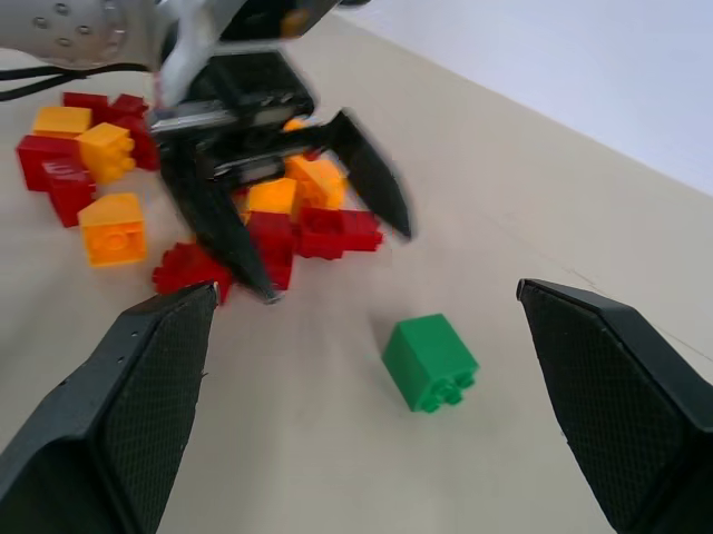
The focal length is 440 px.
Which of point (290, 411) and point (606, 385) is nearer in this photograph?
point (606, 385)

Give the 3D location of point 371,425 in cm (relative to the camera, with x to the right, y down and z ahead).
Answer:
(1.1, 7.7, 21.1)

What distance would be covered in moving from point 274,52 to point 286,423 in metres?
0.17

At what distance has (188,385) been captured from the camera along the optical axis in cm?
8.4

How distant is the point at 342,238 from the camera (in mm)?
297

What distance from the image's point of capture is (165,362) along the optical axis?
73mm

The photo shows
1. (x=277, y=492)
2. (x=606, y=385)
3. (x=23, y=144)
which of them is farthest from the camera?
(x=23, y=144)

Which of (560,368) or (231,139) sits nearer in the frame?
(560,368)

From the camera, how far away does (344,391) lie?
223mm

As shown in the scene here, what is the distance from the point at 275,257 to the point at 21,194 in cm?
16.7

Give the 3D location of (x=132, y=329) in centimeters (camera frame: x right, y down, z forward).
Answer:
(-3.5, 1.0, 7.0)

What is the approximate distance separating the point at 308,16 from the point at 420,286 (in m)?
0.18

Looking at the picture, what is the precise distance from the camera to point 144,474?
2.57 inches

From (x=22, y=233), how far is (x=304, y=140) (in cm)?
17.3

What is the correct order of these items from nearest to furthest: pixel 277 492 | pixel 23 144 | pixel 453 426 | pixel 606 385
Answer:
pixel 606 385 → pixel 277 492 → pixel 453 426 → pixel 23 144

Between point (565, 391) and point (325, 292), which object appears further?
point (325, 292)

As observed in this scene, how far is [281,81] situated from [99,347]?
0.15m

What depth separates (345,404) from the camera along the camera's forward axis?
21.7cm

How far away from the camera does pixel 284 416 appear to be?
0.673 feet

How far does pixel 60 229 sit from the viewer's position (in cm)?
26.1

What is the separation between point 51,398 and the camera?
0.195 ft

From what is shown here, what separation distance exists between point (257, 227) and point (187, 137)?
104 mm

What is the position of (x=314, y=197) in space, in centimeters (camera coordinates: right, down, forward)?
(-2.5, -4.8, 31.5)
